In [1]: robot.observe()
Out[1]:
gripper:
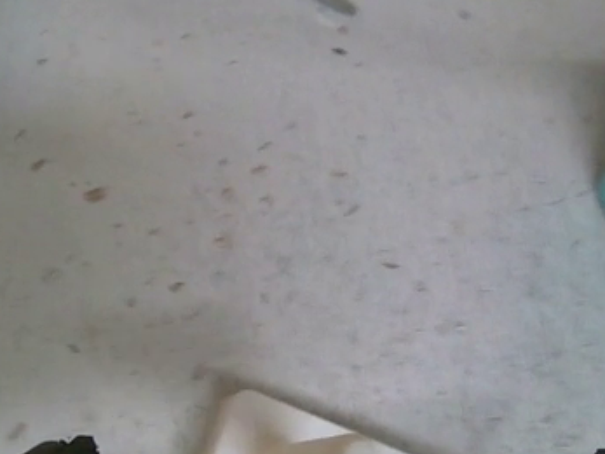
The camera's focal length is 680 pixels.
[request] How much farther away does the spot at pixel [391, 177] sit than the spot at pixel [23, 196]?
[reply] 5.6 centimetres
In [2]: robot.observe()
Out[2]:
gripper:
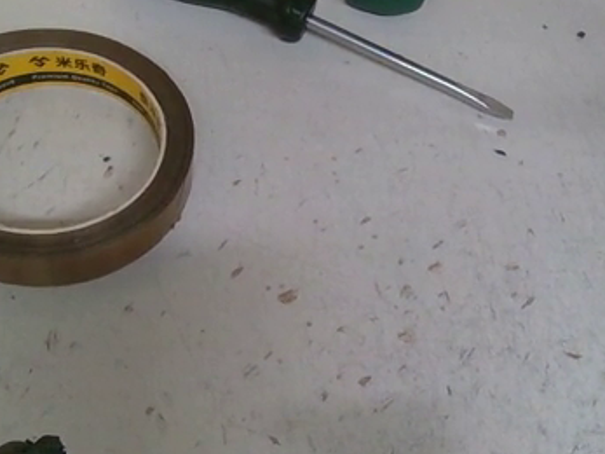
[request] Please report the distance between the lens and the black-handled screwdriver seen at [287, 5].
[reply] 29.4 centimetres
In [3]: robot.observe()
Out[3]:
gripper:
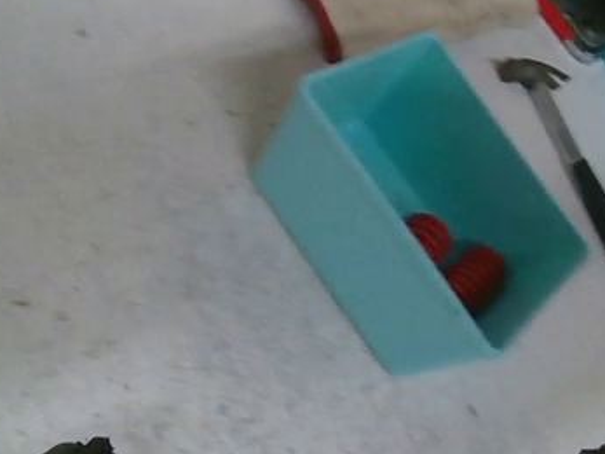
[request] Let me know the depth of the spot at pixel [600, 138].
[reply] 54.5 centimetres
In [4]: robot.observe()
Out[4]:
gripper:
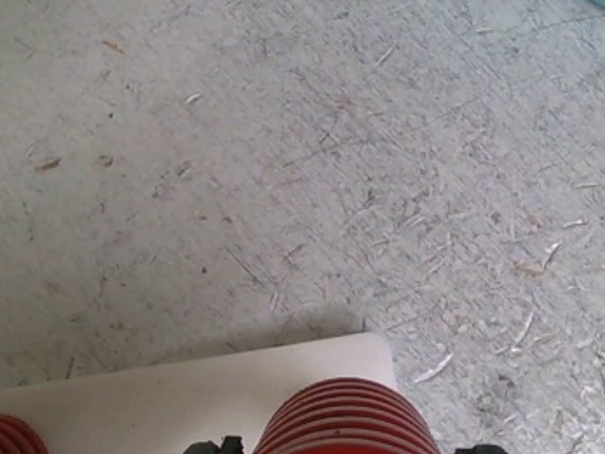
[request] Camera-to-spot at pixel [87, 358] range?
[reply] 18.5 centimetres
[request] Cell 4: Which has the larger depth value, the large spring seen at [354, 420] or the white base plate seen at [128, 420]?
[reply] the white base plate
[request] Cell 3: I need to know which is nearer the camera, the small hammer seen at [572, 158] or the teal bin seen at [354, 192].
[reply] the teal bin
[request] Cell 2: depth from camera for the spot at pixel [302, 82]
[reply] 29.8 centimetres
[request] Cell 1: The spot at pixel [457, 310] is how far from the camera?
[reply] 26.7 centimetres
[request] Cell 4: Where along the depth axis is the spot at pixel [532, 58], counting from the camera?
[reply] 19.9 centimetres
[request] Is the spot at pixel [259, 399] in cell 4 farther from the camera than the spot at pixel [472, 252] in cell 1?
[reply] no
